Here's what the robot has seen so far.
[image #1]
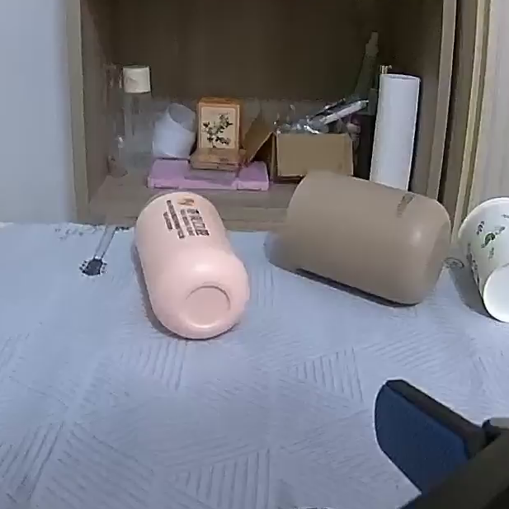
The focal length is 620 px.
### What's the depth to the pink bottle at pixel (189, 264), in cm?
35.5

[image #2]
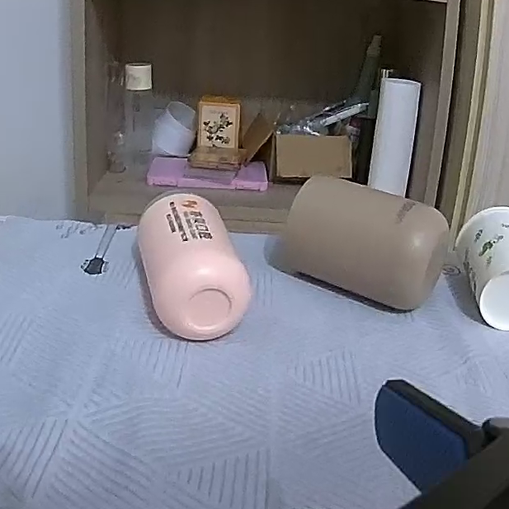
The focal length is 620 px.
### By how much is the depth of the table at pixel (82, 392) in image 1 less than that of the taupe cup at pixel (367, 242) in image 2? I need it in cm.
7.6

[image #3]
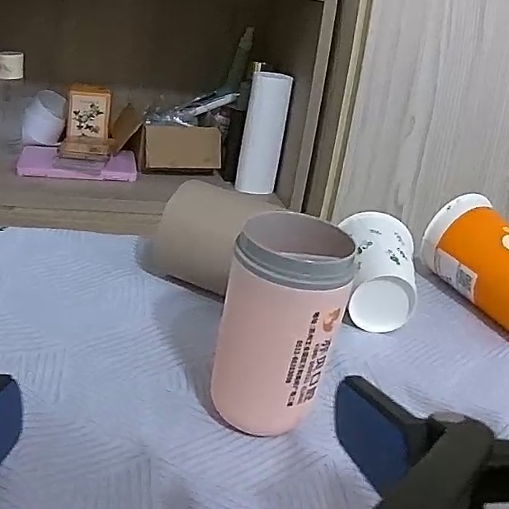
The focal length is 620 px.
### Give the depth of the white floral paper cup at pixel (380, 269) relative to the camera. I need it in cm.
42.2

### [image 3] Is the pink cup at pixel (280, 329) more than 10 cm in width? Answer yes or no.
No

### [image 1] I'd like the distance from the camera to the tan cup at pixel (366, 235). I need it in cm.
39.3

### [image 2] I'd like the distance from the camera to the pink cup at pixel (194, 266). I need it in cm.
35.9

